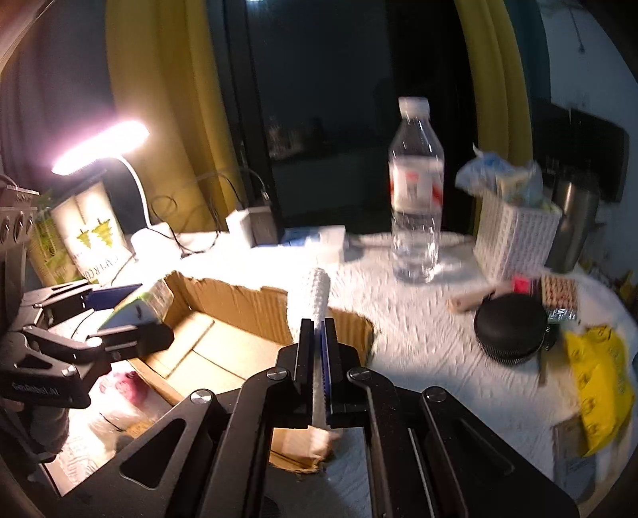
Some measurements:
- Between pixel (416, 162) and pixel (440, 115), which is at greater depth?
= pixel (440, 115)
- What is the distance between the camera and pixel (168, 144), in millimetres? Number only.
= 455
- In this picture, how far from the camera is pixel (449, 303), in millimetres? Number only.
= 258
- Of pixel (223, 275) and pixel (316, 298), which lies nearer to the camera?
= pixel (316, 298)
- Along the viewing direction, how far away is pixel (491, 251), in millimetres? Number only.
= 271
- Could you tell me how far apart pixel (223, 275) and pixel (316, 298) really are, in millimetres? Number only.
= 277
